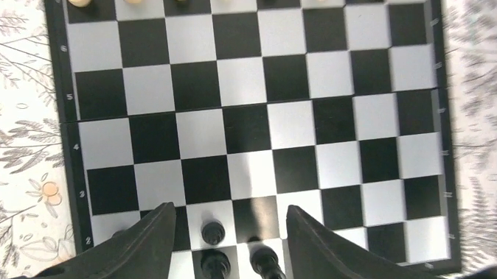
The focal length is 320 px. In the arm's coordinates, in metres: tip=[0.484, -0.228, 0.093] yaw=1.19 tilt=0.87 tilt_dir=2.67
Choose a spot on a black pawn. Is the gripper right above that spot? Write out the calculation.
Black pawn: at (264, 259)
Going straight down, the gripper lands at: (222, 197)
Offset right in the image: about 0.028 m
Offset up in the image: about -0.041 m
Image right, in the arm's axes = (cos(yaw), sin(yaw)) = (cos(1.19), sin(1.19)) = (0.372, 0.928)
Image up, in the arm's axes = (-sin(yaw), cos(yaw)) = (-0.928, 0.372)
Move = offset right * image right + offset up * image up = 0.028 * (0.372, 0.928) + (-0.041) * (-0.928, 0.372) = (0.048, 0.011) m
Target = tip + move = (0.484, -0.228) + (0.048, 0.011) = (0.532, -0.217) m
Distance to move = sqrt(0.048^2 + 0.011^2) = 0.049 m
Lined up (within 0.02 m)? 0.049 >= 0.02, so no
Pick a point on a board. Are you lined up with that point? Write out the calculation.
Board: at (254, 103)
Going straight down, the gripper lands at: (222, 197)
Offset right in the image: about 0.021 m
Offset up in the image: about 0.066 m
Image right, in the arm's axes = (cos(yaw), sin(yaw)) = (cos(1.19), sin(1.19)) = (0.372, 0.928)
Image up, in the arm's axes = (-sin(yaw), cos(yaw)) = (-0.928, 0.372)
Move = offset right * image right + offset up * image up = 0.021 * (0.372, 0.928) + 0.066 * (-0.928, 0.372) = (-0.053, 0.044) m
Target = tip + move = (0.484, -0.228) + (-0.053, 0.044) = (0.431, -0.184) m
Distance to move = sqrt((-0.053)^2 + 0.044^2) = 0.069 m
Lined up (within 0.02 m)? 0.069 >= 0.02, so no
